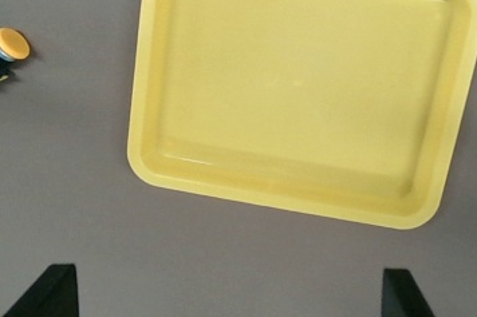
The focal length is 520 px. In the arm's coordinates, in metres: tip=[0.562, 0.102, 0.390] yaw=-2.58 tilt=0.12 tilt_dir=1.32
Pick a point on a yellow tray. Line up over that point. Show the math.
Yellow tray: pixel (307, 82)
Where the gripper would land: (287, 74)
Offset right in the image ≈ 0.020 m
Offset up in the image ≈ -0.009 m
Image right, in the arm's axes = (cos(yaw), sin(yaw)) = (cos(-2.58), sin(-2.58)) = (-0.846, -0.533)
Image up, in the arm's axes = (-sin(yaw), cos(yaw)) = (0.533, -0.846)
Move = offset right · image right + offset up · image up = 0.020 · (-0.846, -0.533) + (-0.009) · (0.533, -0.846) = (-0.022, -0.003) m
Goal = tip + move = (0.562, 0.102) + (-0.022, -0.003) = (0.540, 0.099) m
Length of the move = √((-0.022)² + (-0.003)²) = 0.022 m
Lined up to begin with (within 0.02 m)? 0.022 ≥ 0.02, so no
